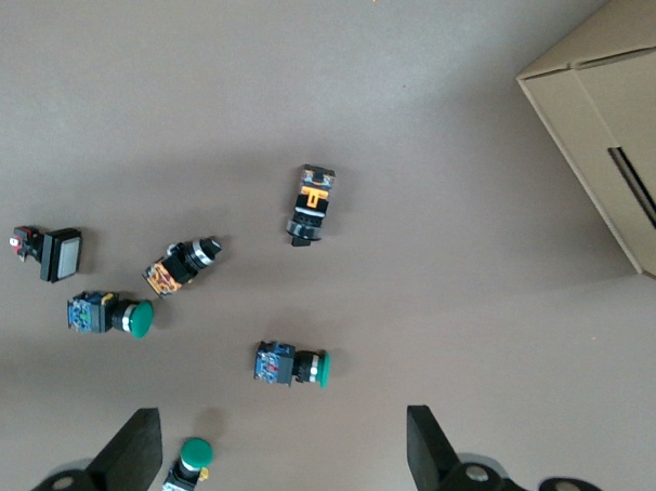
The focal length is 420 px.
| jaw tips to the box seen at (589, 89) forward along the tool axis | 0.145 meters |
| finger alignment to the box seen at (589, 89) | 0.207 meters to the right, then 0.165 meters up |
